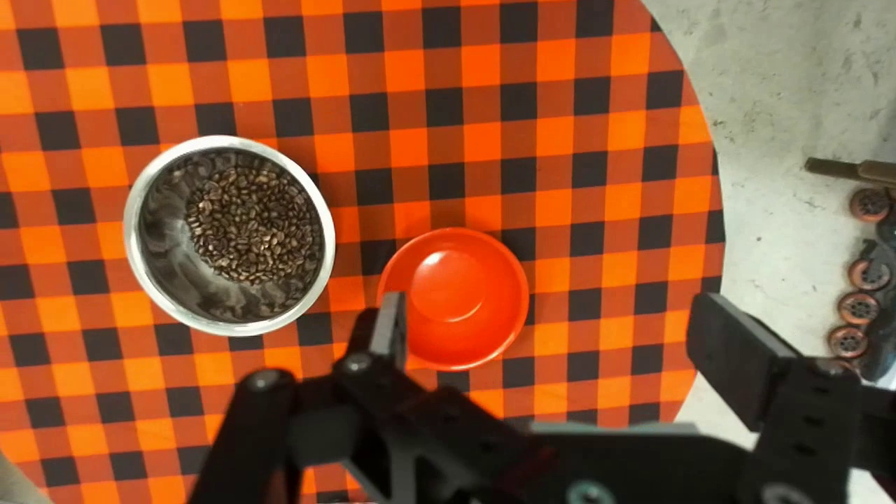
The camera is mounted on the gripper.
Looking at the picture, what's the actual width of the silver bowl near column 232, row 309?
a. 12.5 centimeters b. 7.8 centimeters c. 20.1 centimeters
c
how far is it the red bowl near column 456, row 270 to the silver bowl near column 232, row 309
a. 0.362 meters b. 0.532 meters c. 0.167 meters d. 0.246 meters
d
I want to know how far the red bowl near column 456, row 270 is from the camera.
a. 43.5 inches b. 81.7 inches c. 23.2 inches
c
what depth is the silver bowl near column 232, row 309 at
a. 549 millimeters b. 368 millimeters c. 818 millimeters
a
